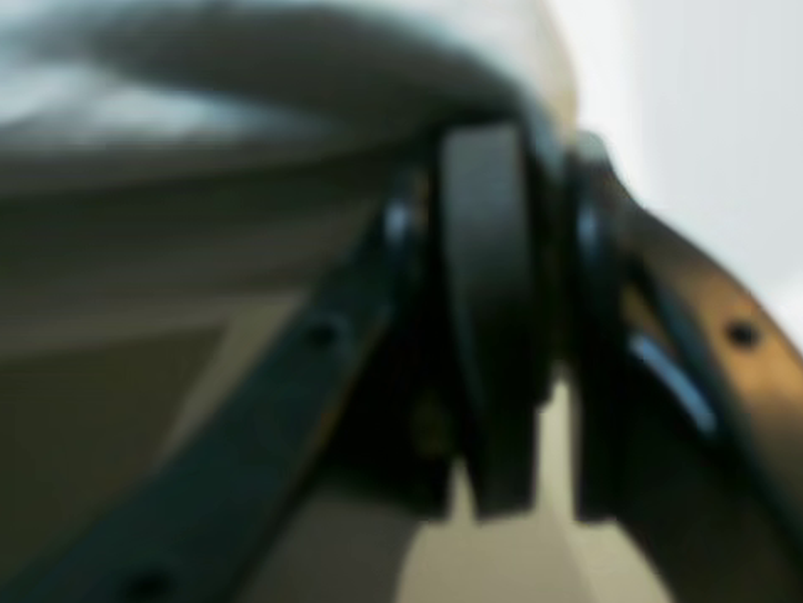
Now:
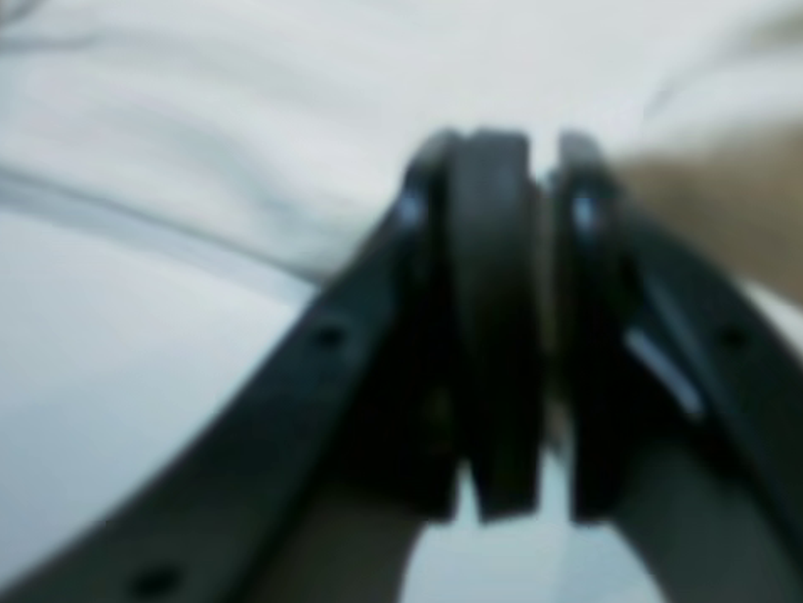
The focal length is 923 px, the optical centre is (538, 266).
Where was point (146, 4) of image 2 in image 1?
out of view
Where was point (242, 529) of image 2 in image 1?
on the gripper
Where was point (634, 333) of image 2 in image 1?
on the gripper
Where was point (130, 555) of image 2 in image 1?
on the gripper
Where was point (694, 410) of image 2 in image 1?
on the gripper
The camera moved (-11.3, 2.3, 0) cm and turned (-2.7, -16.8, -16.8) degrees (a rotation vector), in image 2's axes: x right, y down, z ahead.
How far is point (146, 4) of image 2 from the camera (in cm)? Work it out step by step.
Same point in image 1: out of view, so can't triangulate
Depth ≈ 29.0 cm
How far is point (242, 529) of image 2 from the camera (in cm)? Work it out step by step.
Same point in image 1: it moves with the camera, so can't triangulate
Depth ≈ 6.2 cm
